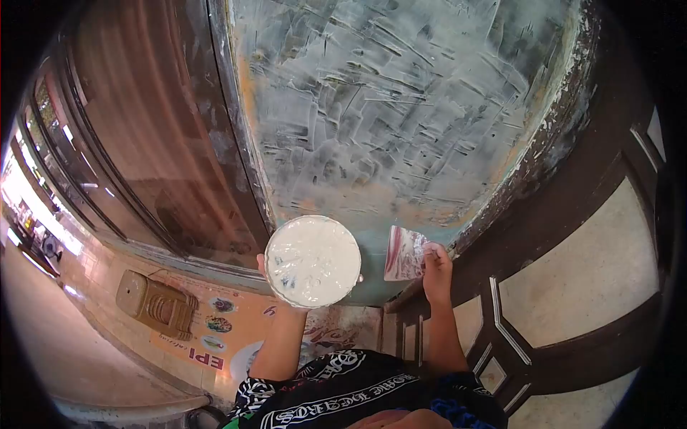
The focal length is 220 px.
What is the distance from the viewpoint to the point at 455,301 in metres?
0.709

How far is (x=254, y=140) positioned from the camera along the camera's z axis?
408mm

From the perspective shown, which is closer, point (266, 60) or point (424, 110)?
point (266, 60)

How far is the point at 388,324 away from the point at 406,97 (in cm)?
140.6

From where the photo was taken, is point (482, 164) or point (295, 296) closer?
point (295, 296)

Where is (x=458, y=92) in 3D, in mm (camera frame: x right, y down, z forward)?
(202, -206, 274)

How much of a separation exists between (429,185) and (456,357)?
0.390m

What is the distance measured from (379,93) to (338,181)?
0.735ft

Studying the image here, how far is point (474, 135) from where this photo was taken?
334mm

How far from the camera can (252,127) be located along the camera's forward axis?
1.252 ft

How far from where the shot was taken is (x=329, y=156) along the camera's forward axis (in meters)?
0.435

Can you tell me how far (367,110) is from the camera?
1.108 feet

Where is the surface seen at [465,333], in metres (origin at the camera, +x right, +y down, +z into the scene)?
(0.443, 0.393, 0.574)

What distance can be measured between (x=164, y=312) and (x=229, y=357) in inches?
21.42

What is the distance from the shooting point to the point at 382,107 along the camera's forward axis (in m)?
0.326

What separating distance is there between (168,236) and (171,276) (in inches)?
32.79

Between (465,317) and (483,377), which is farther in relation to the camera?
(465,317)

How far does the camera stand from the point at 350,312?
147.6cm

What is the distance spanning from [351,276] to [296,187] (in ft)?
0.901

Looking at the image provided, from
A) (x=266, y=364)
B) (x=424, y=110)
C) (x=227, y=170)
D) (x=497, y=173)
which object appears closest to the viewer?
(x=424, y=110)

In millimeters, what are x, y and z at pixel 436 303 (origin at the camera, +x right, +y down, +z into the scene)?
(214, 180, 406)

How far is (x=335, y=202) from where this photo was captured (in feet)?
1.811

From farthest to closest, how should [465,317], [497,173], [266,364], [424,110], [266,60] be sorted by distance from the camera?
[465,317]
[497,173]
[266,364]
[424,110]
[266,60]
